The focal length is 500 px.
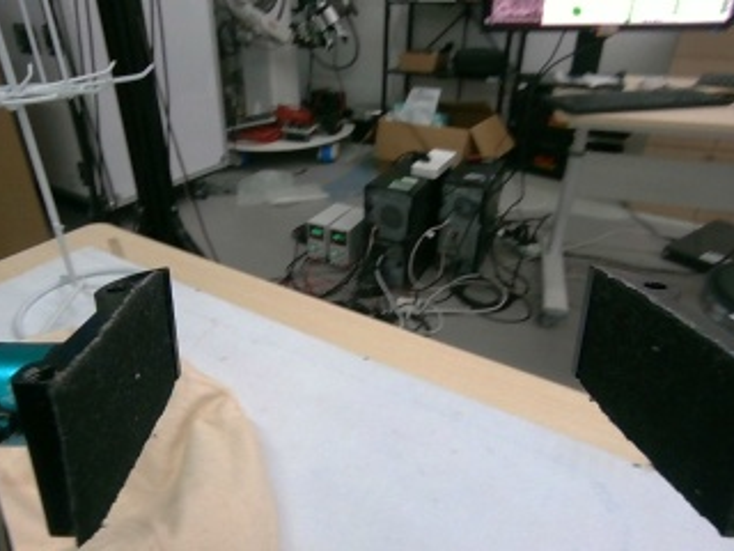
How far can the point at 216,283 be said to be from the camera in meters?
0.550

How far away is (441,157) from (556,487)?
5.066 ft

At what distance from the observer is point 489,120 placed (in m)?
2.585

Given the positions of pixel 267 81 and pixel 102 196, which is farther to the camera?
pixel 267 81

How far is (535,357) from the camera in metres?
1.457

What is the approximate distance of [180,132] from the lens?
230.3cm

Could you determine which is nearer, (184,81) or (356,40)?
(184,81)

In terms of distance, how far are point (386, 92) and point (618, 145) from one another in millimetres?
1402

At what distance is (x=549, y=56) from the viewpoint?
2830mm

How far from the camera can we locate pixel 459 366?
0.445 meters

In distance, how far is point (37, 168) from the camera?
395mm

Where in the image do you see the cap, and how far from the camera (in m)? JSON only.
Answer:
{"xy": [193, 483], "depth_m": 0.257}

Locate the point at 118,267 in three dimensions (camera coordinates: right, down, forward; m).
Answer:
(-0.280, -0.009, 0.537)

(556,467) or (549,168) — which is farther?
(549,168)

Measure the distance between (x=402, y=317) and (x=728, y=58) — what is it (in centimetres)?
162.3

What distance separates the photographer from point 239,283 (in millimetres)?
551

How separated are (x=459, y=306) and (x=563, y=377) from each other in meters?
0.397

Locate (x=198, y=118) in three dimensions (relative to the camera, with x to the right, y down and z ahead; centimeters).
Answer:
(-83.6, -77.9, 240.1)
